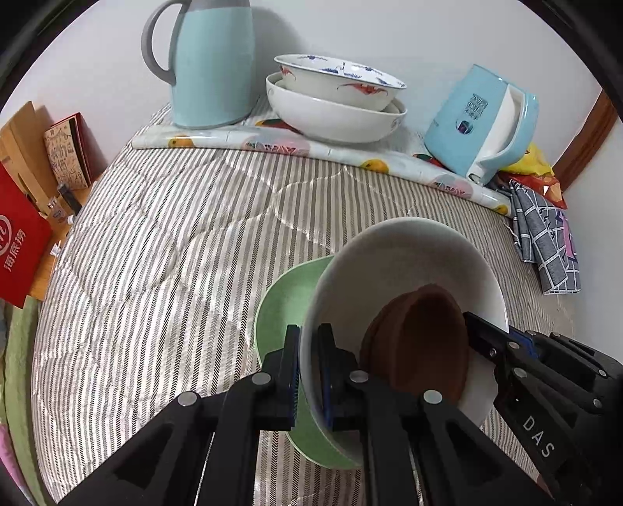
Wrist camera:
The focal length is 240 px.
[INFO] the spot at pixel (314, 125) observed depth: 23.7cm
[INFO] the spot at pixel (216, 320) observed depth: 17.4cm
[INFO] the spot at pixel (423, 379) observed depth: 10.7cm
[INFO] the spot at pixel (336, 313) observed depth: 11.6cm
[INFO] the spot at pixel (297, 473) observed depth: 12.9cm
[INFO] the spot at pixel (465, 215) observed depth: 28.6cm
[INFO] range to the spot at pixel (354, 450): 7.5cm
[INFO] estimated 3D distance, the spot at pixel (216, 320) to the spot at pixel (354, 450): 13.8cm
